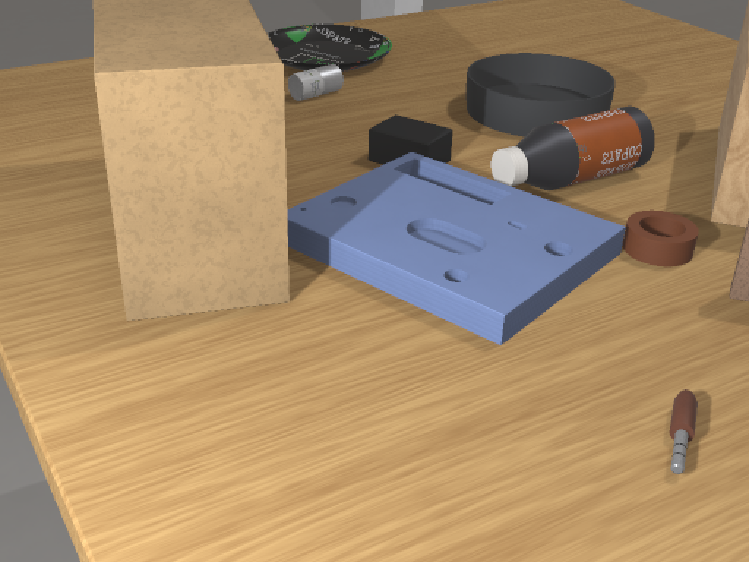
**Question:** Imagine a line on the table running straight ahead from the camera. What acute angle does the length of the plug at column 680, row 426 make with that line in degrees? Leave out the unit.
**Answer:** 19

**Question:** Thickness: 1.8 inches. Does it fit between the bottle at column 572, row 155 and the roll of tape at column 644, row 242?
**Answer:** yes

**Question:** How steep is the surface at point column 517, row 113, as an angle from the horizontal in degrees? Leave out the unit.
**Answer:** 87

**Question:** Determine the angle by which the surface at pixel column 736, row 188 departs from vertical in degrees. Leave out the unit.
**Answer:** 0

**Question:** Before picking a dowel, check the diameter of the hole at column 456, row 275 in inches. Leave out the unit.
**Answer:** 0.6

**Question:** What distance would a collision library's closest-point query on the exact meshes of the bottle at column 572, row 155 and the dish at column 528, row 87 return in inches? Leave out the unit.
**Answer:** 1.6

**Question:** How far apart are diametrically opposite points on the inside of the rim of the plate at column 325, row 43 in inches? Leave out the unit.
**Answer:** 5.6

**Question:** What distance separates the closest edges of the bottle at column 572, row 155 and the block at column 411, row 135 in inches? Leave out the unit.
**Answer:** 2.1

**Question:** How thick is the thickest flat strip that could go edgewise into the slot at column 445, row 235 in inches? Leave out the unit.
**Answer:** 1.3

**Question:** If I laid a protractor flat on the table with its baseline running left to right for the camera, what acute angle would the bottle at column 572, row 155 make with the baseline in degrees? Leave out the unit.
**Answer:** 31

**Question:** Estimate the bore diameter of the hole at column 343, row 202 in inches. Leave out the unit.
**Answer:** 0.8

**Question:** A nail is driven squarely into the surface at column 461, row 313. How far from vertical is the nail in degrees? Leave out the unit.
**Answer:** 90

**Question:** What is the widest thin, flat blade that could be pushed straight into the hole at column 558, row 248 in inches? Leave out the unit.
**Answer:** 0.8

